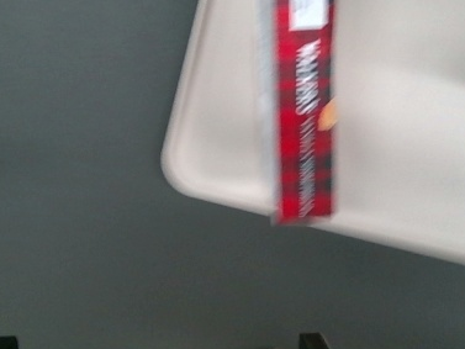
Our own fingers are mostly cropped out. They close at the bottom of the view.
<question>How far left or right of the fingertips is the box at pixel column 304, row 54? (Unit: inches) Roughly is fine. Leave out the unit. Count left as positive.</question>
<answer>-3</answer>
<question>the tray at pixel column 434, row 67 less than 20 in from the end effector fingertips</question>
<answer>Yes.</answer>
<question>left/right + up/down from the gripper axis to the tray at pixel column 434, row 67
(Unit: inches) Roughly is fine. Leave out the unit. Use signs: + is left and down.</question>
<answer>[-8, -4]</answer>
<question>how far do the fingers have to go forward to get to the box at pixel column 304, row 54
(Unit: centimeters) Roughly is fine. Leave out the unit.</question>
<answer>15</answer>
